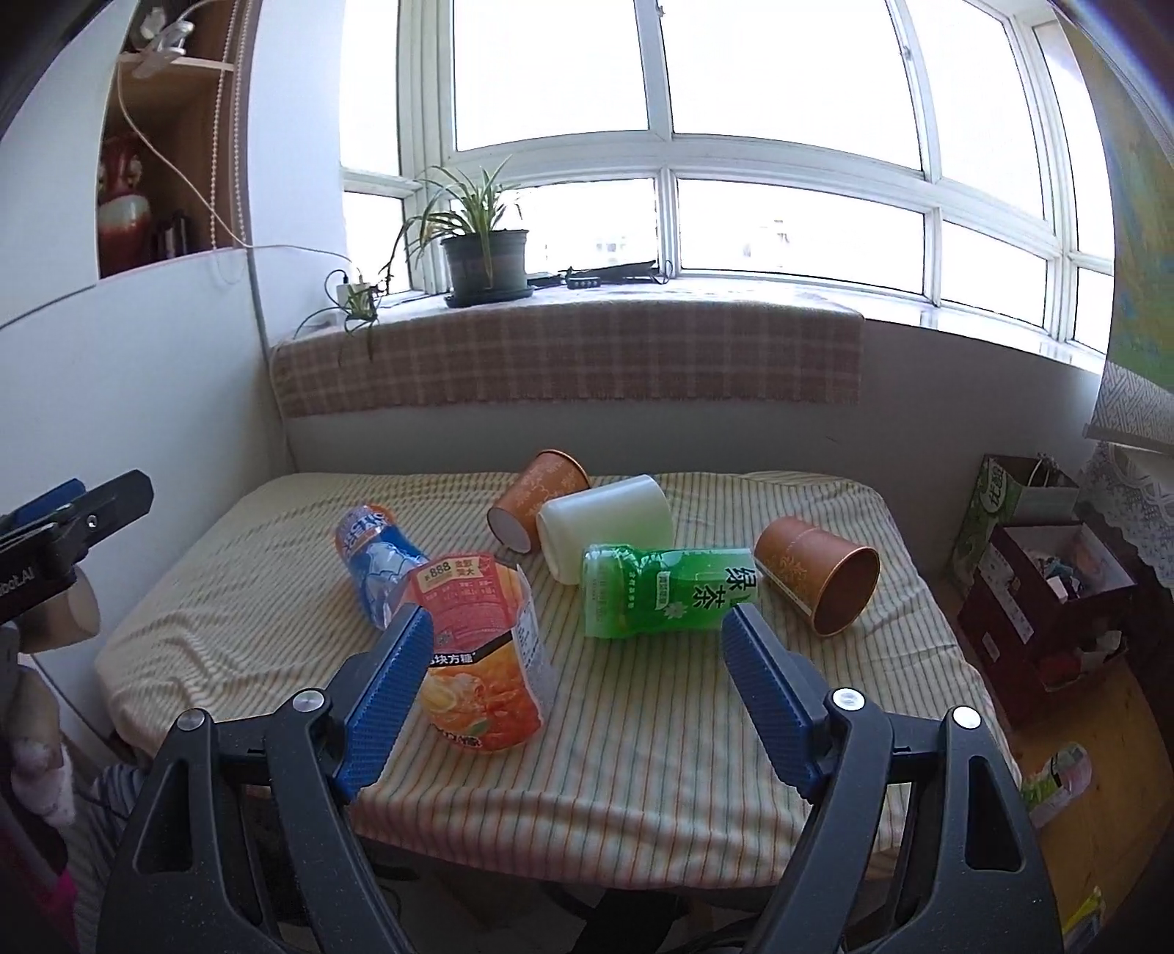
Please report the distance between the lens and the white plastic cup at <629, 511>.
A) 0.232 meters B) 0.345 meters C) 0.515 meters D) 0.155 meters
B

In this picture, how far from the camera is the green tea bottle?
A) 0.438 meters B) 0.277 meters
B

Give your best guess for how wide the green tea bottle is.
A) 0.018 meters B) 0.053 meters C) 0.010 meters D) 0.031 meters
B

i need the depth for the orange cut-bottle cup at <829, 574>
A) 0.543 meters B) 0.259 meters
B

